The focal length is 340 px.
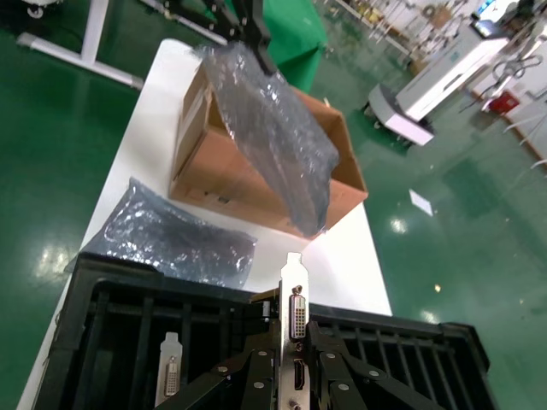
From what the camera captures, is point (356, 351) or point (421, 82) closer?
point (356, 351)

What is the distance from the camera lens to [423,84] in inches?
117.58

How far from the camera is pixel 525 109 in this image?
21.152ft

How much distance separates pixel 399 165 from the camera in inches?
123.73

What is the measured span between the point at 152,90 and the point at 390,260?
1.843 metres

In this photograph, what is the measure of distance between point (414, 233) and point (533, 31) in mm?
1791

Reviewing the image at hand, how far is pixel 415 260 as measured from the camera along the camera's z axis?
2316mm

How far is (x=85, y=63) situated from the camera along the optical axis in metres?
1.576

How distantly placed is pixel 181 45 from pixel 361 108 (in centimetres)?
289.6

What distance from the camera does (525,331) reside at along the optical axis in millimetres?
2630

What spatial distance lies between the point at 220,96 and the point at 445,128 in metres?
5.426

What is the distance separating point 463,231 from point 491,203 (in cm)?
134.7

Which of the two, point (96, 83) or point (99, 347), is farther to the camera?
point (96, 83)

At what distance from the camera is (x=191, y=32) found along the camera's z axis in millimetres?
2366

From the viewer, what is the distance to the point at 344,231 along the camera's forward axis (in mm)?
774

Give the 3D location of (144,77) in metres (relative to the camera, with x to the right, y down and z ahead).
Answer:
(-0.710, -0.703, 1.799)

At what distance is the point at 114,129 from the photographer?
1.483m

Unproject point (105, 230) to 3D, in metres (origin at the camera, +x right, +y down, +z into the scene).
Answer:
(-0.233, 0.032, 0.457)

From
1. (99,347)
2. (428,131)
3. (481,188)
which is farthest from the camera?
(481,188)

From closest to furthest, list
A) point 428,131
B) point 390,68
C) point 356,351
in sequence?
1. point 356,351
2. point 428,131
3. point 390,68

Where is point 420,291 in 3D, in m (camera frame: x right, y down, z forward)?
(0.923, 0.540, 2.126)

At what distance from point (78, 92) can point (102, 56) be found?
34.2cm

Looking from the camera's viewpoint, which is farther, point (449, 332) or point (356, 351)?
point (449, 332)
